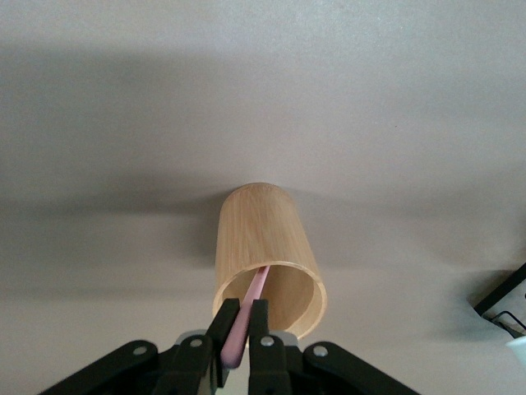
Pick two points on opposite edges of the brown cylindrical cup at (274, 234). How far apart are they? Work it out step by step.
True size ≈ 11.4 cm
Endpoints: (268, 313), (278, 187)
Size in pixels = √((278 - 268)² + (313 - 187)²) = 126 px
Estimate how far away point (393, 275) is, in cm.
37.9
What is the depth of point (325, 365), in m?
0.101
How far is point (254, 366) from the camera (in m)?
0.097
